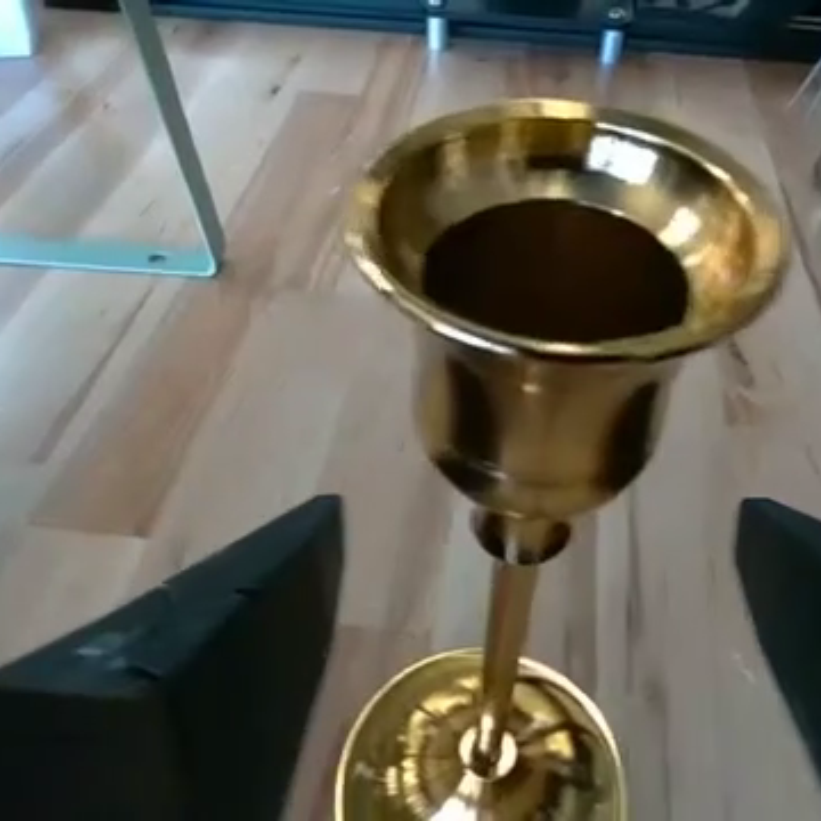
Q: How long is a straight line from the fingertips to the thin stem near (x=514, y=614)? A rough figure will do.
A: 0.01 m
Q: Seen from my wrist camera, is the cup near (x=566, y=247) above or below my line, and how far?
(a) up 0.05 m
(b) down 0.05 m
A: a
